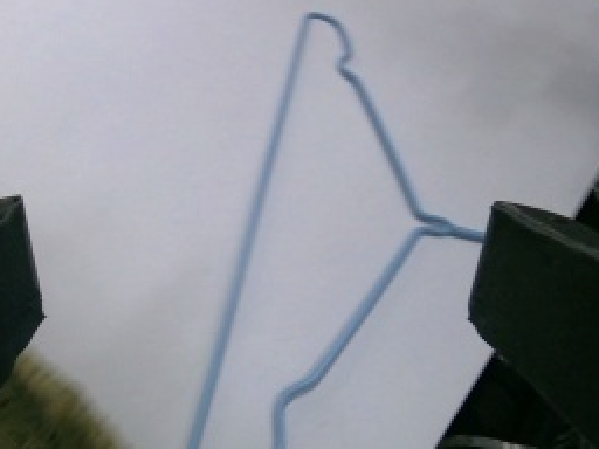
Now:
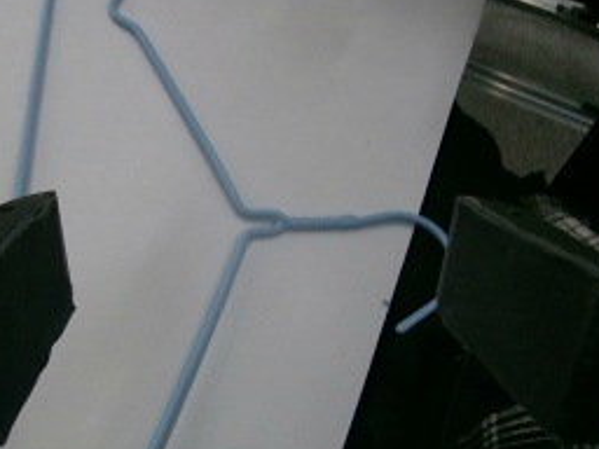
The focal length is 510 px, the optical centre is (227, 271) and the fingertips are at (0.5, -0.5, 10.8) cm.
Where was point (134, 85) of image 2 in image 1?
[350, 118]
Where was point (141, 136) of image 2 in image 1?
[351, 153]
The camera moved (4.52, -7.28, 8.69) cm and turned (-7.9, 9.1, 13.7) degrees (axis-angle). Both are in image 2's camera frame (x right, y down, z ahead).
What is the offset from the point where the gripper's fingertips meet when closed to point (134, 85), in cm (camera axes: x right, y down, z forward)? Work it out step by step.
In image 1: (350, 118)
Lens distortion: small
With the camera's turn undone = (350, 118) rotated by (7.9, -9.1, -13.7) degrees = (223, 26)
Disparity in x = 223 - 134 = 89 px
Pixels from centre = 223 - 227 = -4 px
Depth = (focal length * move right - pixels from centre * move ahead) / disparity = (510 * 4.52 - (-4) * 8.69) / 89 = (2305.2 - (-34.76)) / 89 = 2339.96 / 89 = 26.3 cm
Right of the camera = (x - centre x) * depth / focal length = (134 - 227) * 26.3 / 510 = -4.8 cm
Down from the camera = (y - centre y) * depth / focal length = (85 - 271) * 26.3 / 510 = -9.6 cm
From the fingertips = (right, down, depth) - fingertips = (-4.8, -9.6, 26.3) - (0.5, -0.5, 10.8) = (-5.3, -9.1, 15.5) cm
Is that point where the fingertips would close? no
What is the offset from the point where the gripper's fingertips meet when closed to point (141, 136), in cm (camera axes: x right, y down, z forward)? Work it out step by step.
In image 1: (351, 153)
Lens distortion: small
With the camera's turn undone = (351, 153) rotated by (7.9, -9.1, -13.7) degrees = (232, 62)
Disparity in x = 232 - 141 = 91 px
Pixels from centre = 232 - 227 = 5 px
Depth = (focal length * move right - pixels from centre * move ahead) / disparity = (510 * 4.52 - 5 * 8.69) / 91 = (2305.2 - 43.45) / 91 = 2261.75 / 91 = 24.9 cm
Right of the camera = (x - centre x) * depth / focal length = (141 - 227) * 24.9 / 510 = -4.2 cm
Down from the camera = (y - centre y) * depth / focal length = (136 - 271) * 24.9 / 510 = -6.6 cm
From the fingertips = (right, down, depth) - fingertips = (-4.2, -6.6, 24.9) - (0.5, -0.5, 10.8) = (-4.7, -6.1, 14.1) cm
Is that point where the fingertips would close? no
